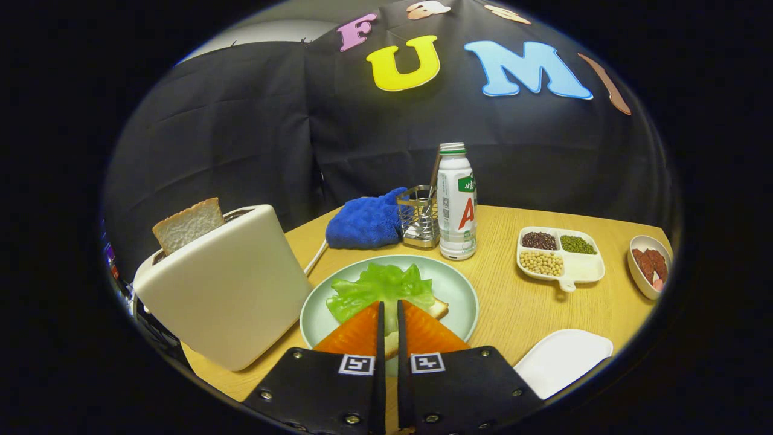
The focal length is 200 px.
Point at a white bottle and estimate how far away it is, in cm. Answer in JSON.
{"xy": [457, 202], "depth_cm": 24.8}
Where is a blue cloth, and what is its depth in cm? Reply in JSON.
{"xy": [365, 220], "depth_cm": 37.0}
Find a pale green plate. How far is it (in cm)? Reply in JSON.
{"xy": [462, 296], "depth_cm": 19.5}
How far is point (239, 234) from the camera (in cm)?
14.6
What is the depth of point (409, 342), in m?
0.09
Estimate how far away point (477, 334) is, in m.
0.15
